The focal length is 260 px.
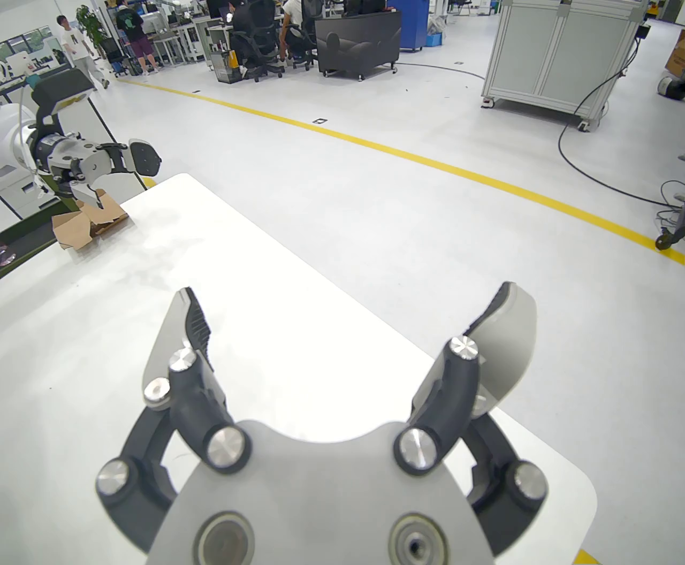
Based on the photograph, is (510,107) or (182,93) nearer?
(510,107)

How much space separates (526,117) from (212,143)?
2928 mm

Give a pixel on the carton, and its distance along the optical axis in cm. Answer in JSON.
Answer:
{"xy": [88, 225], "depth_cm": 51.6}

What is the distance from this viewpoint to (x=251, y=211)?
5.226ft

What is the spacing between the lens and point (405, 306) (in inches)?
42.71

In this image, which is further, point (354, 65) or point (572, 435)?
point (354, 65)

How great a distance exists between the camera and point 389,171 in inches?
70.38

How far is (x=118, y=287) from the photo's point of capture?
0.460 metres

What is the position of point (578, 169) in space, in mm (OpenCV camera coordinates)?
(1657, -642, 1661)

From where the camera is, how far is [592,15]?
157.0 cm

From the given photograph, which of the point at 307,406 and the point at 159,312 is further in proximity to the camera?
the point at 159,312

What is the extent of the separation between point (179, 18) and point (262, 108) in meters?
1.729

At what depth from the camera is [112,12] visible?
2.699m

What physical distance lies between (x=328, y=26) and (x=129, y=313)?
377.7cm

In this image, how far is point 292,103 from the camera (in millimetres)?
2809

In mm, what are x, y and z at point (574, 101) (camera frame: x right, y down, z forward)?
(1985, -1358, 1979)

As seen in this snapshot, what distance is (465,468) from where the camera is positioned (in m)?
0.252

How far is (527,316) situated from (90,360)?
1.838 feet
